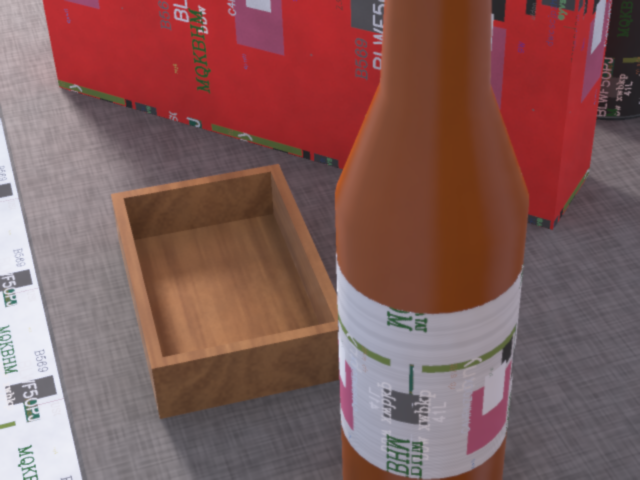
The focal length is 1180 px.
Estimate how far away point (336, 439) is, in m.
0.471
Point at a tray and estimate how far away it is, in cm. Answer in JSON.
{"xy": [226, 290], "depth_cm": 54.1}
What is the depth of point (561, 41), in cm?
51.3
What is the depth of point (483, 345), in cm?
37.0
